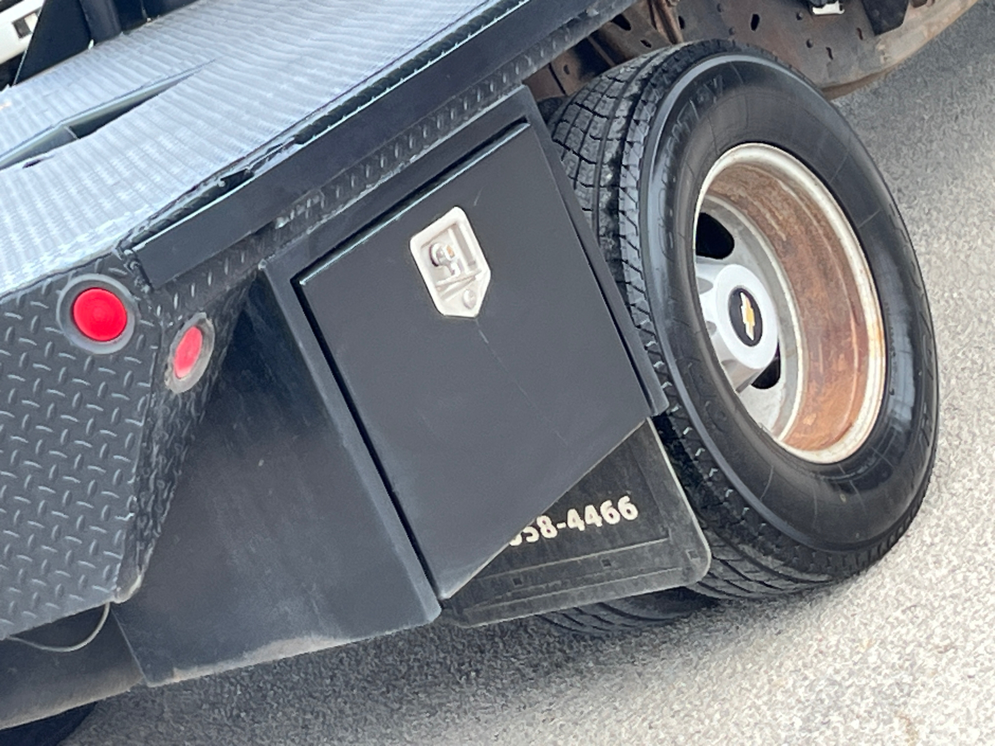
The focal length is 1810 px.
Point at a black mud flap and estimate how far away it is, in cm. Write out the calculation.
Pixel: (595, 542)
Opposite edges: (454, 620), (683, 495)
Apparent span = sqrt((683 - 454)**2 + (620 - 495)**2) = 261 px
True span ~ 33.8 cm
Depth = focal length * true span / apparent span = 1810 * 33.8 / 261 = 234.4 cm
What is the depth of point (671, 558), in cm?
231.6
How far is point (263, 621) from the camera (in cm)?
207.8
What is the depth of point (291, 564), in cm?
203.4
